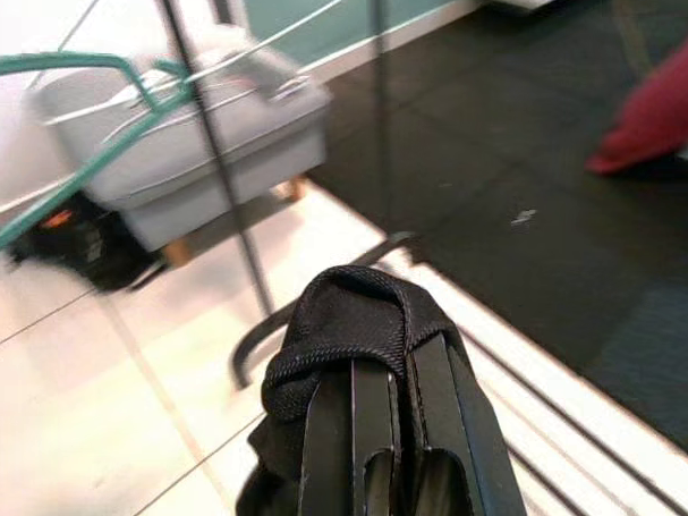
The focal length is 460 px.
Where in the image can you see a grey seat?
(179, 141)

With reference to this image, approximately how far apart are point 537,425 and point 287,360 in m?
0.819

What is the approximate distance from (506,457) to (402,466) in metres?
0.017

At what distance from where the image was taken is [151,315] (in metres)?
1.013

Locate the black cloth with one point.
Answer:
(348, 321)

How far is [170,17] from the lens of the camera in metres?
0.455

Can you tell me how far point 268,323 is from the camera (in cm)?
80.1

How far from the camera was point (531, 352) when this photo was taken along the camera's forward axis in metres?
0.868

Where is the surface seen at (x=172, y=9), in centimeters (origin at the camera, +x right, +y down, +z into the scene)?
(-17.2, -25.0, 45.3)

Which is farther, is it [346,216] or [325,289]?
[346,216]

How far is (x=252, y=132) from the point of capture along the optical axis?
0.891 metres

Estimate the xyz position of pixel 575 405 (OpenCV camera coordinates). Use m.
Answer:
(0.404, 0.257, 0.801)

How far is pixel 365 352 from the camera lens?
0.267ft

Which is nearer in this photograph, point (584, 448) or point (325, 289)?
point (325, 289)

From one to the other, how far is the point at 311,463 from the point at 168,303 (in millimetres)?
1041

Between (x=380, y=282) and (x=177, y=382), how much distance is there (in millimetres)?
898

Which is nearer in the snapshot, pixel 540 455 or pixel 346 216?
pixel 540 455

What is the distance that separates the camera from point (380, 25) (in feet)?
2.123

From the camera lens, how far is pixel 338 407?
0.076 meters
